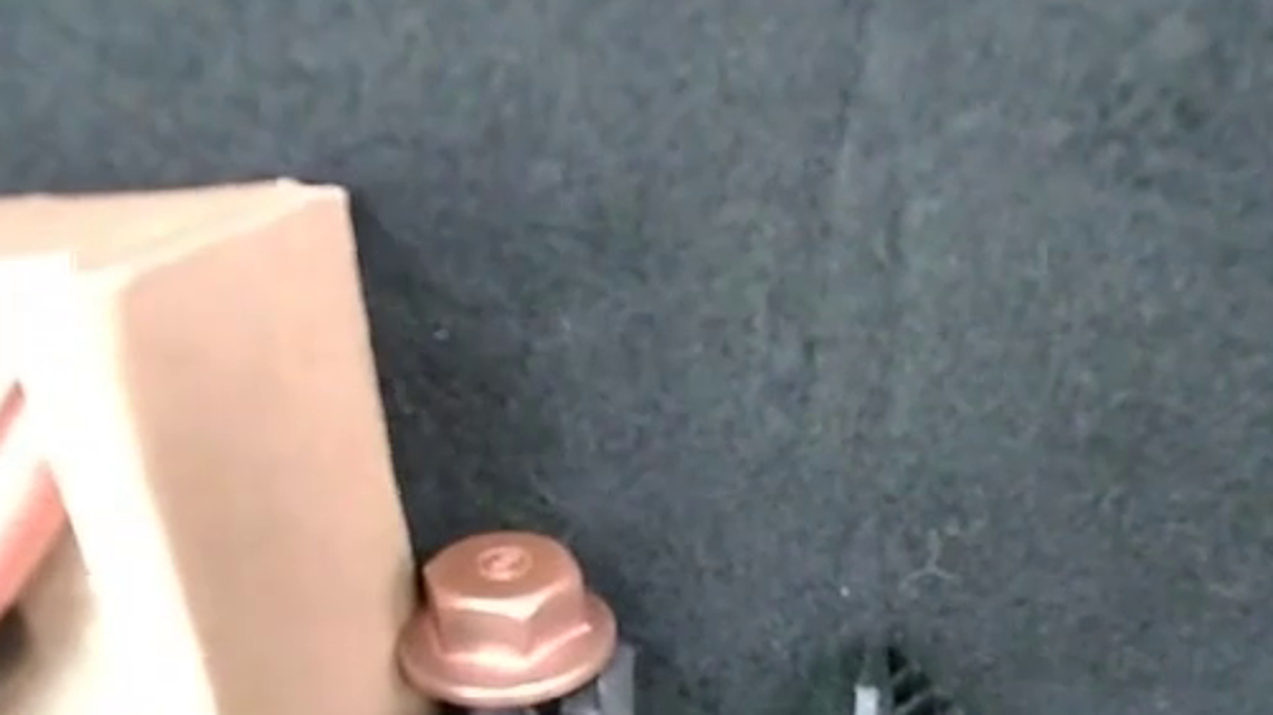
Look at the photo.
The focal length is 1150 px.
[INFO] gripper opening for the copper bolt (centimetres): 2.1
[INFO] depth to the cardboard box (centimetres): 10.4
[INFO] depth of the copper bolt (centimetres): 11.9
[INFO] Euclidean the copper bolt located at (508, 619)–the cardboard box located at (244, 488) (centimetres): 2.9
